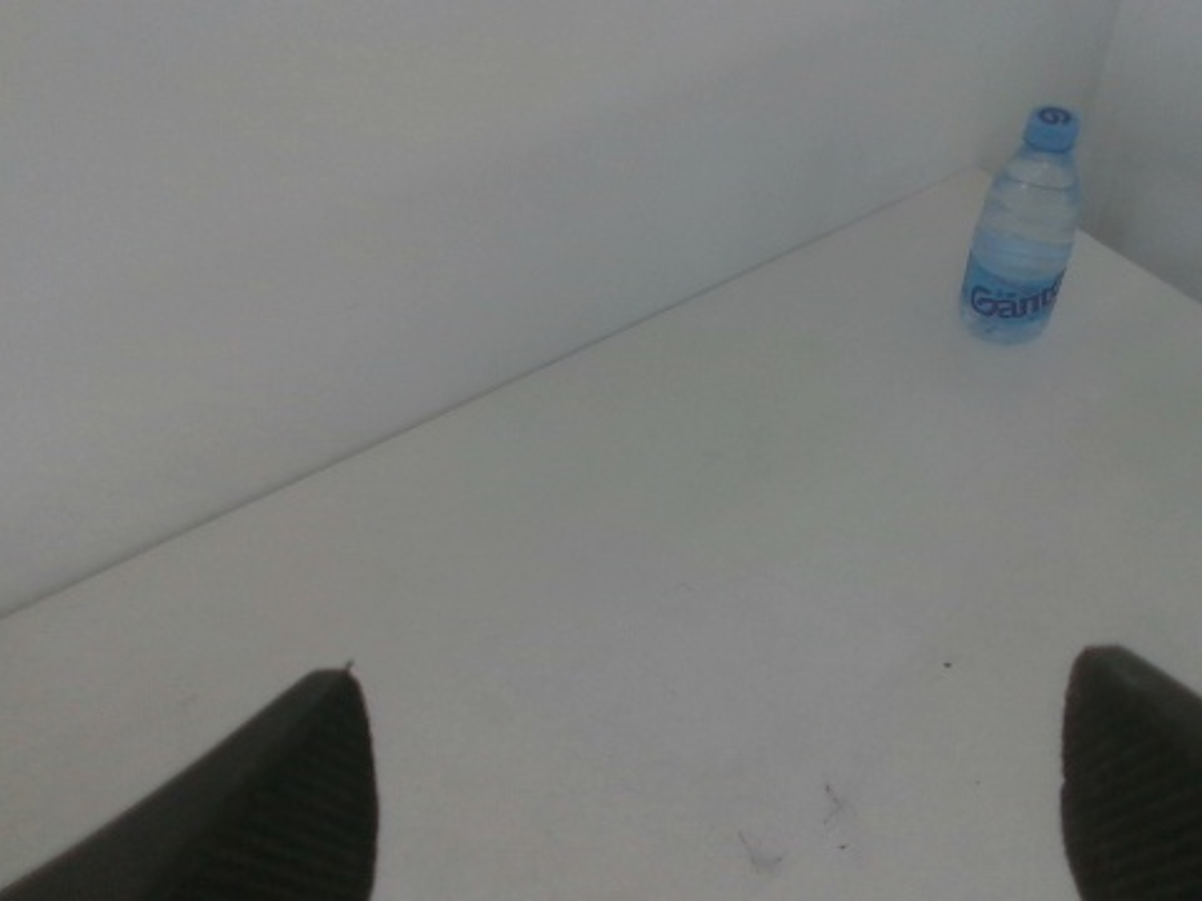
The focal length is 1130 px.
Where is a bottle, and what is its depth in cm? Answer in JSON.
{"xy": [1022, 239], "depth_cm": 73.4}
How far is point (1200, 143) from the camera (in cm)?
93.5
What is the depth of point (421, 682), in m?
0.623
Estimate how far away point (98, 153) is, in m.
0.525
